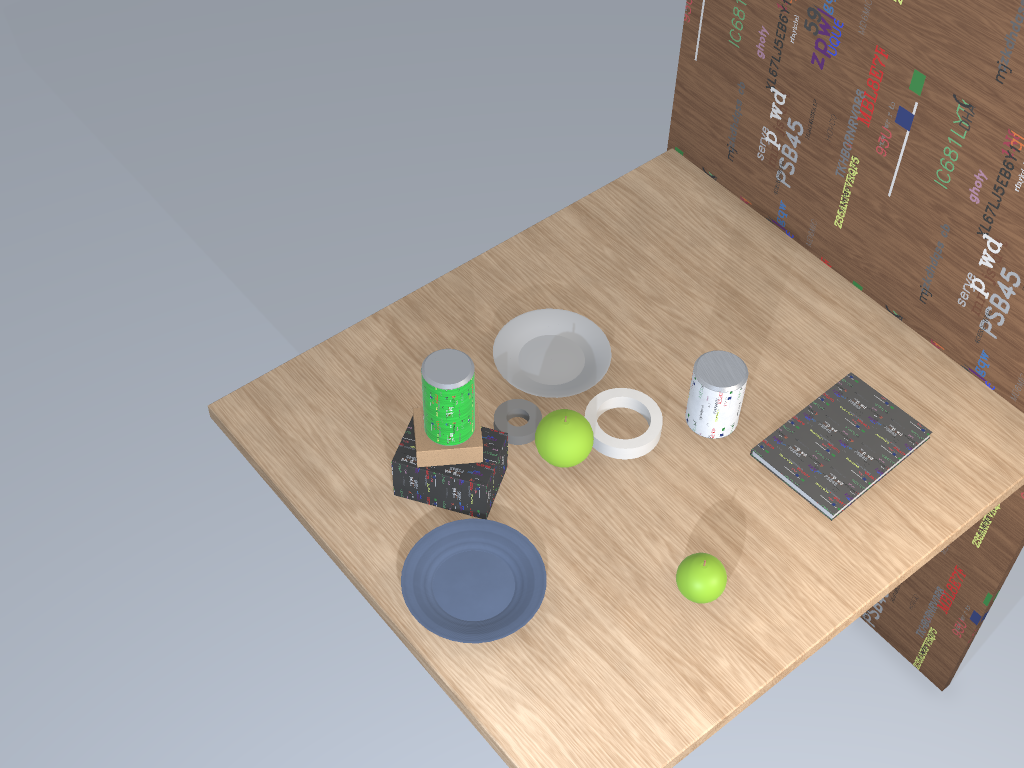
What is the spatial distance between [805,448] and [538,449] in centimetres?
37.0

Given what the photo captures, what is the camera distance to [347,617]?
101.21 inches

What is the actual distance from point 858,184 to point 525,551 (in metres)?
0.737

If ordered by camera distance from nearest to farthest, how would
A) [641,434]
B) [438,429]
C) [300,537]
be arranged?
1. [438,429]
2. [641,434]
3. [300,537]

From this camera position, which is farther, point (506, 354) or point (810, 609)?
point (506, 354)

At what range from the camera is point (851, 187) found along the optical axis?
204.2 cm

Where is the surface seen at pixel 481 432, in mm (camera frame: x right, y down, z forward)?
(-40, 64, 1852)

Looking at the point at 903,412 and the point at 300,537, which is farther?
the point at 300,537

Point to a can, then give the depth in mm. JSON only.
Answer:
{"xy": [716, 394], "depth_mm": 1870}

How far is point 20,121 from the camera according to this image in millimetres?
3461

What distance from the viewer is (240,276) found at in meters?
3.128

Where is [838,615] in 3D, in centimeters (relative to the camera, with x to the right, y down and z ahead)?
(41.4, 29.3, 176.8)

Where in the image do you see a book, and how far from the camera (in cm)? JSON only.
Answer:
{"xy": [840, 445], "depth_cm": 192.6}

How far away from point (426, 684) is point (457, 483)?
793 millimetres

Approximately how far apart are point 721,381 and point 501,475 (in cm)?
32.1

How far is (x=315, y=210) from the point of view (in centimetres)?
327.0

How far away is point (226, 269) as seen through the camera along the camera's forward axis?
10.308 feet

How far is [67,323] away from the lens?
302.9cm

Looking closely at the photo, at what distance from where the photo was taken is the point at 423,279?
3131 millimetres
